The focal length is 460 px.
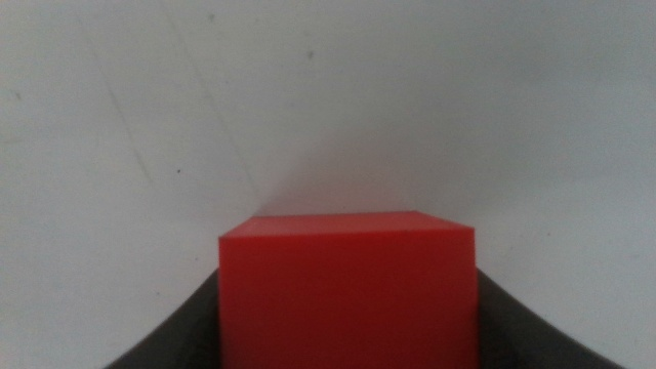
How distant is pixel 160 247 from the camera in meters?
0.140

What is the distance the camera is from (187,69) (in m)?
0.139

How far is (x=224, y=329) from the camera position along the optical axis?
0.093m

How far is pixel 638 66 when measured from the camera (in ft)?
0.520

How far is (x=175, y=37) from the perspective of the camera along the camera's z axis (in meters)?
0.138

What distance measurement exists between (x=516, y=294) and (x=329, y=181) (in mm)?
74

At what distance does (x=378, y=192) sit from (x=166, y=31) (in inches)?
3.18

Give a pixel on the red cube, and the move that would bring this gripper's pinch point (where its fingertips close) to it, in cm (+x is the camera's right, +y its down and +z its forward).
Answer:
[349, 287], offset (0.0, -1.0, -2.5)

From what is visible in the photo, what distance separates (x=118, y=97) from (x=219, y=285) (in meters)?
0.073

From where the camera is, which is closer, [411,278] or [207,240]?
[411,278]

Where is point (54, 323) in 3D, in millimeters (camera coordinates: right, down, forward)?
(-81, 41, 138)

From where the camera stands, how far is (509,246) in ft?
0.510

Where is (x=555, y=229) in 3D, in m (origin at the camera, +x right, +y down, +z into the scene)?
(0.077, 0.015, 0.157)

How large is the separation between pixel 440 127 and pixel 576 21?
0.193ft

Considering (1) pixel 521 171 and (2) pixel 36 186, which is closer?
(2) pixel 36 186

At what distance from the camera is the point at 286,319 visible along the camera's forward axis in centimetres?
9.3

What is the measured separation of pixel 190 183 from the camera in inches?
5.53
